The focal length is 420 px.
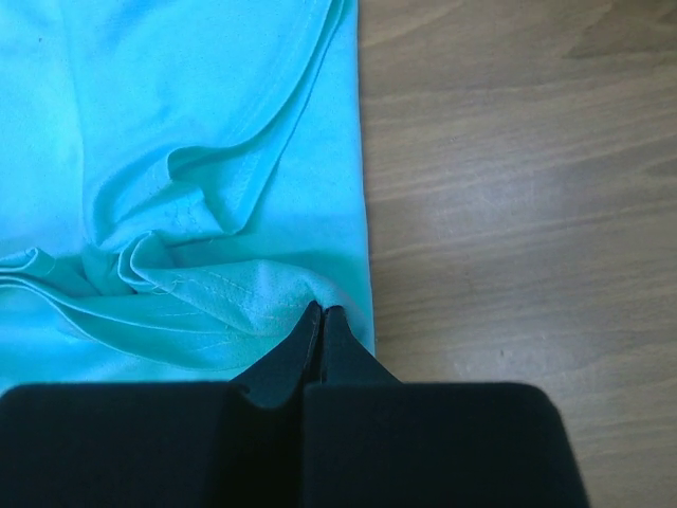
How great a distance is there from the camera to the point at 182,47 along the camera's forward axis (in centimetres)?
19.7

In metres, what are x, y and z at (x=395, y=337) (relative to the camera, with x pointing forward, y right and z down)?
(0.203, 0.026, 0.039)

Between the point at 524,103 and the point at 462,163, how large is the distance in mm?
38

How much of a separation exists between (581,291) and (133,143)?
22.4 cm

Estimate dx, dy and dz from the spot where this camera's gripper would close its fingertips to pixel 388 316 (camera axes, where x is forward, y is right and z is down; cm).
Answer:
(5.3, 2.9, 1.0)

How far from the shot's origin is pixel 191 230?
192mm

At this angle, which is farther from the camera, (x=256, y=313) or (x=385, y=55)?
(x=385, y=55)

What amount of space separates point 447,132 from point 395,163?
0.092ft

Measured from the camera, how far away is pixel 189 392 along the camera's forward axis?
3.4 centimetres

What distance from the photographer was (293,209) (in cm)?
19.7

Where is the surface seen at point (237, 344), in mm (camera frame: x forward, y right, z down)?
(185, -46, 39)

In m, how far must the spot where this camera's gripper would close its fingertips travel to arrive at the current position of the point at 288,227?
0.062

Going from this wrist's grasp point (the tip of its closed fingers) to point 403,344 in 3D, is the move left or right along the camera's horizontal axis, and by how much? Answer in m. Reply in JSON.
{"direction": "right", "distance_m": 0.036}

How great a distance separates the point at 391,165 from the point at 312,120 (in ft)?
0.141

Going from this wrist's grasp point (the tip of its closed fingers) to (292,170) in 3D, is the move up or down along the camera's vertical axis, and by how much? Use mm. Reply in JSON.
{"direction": "up", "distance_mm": 60}

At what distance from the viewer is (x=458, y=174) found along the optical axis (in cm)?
19.4

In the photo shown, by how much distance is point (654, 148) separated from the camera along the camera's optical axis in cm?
18.3

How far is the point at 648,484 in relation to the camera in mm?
193

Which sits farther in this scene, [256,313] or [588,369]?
[588,369]

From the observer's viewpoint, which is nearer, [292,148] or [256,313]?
[256,313]

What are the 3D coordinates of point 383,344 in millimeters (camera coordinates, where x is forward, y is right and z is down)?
(204, 21, 43)

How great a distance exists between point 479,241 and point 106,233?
178mm

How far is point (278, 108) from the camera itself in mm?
191

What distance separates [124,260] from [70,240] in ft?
0.152

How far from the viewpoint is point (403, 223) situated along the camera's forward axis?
0.199m
